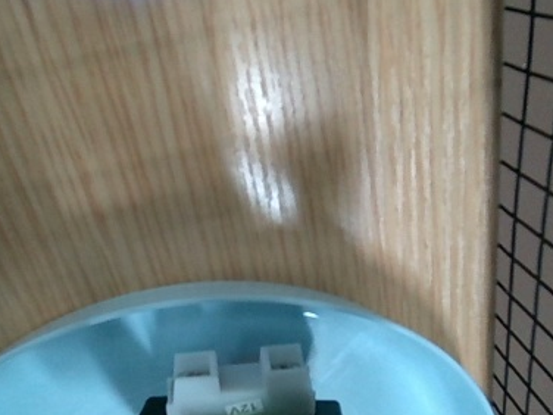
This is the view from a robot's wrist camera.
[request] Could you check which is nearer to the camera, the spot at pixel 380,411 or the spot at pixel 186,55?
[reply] The spot at pixel 186,55.
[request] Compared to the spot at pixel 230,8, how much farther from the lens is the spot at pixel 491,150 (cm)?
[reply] 2.5cm.
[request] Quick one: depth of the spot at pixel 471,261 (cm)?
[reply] 16.4cm.
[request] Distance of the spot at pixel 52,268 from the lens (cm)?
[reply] 14.3cm.
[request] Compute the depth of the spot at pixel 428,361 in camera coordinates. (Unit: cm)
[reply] 15.7cm.
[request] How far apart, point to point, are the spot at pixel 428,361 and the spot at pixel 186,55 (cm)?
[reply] 10.3cm.
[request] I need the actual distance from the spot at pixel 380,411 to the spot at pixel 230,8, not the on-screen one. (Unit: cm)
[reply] 12.6cm.
